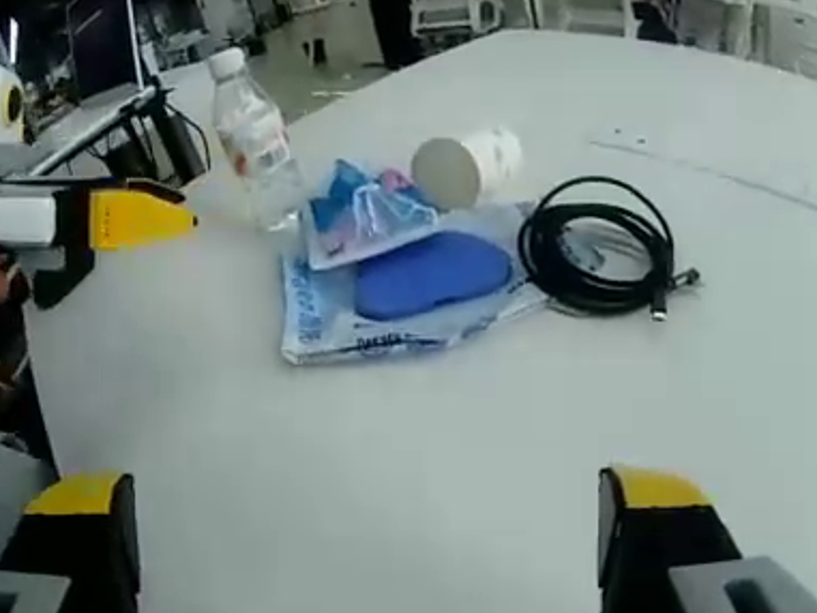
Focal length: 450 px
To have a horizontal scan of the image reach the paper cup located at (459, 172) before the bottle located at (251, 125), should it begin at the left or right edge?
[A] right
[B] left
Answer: [A] right
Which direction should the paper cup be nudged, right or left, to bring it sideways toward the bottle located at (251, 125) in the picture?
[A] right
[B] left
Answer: [B] left
